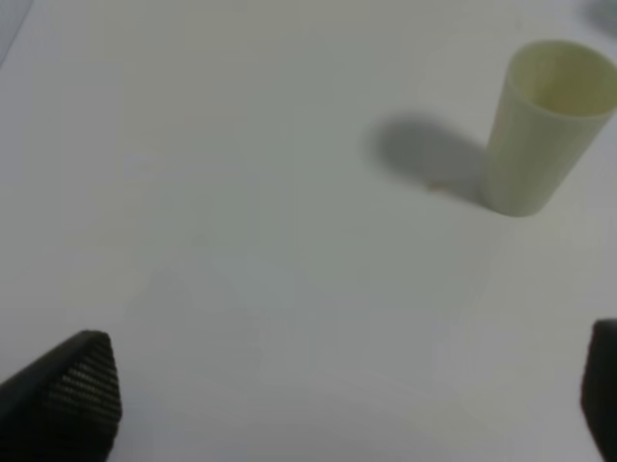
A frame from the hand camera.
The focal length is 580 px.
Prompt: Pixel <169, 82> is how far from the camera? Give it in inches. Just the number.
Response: 19.6

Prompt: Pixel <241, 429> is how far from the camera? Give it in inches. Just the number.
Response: 12.3

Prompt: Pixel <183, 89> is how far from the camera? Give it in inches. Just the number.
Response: 19.4

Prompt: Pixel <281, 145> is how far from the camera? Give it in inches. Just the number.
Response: 17.7

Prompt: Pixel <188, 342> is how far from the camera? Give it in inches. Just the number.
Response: 13.6

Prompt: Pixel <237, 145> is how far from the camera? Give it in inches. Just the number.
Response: 17.7

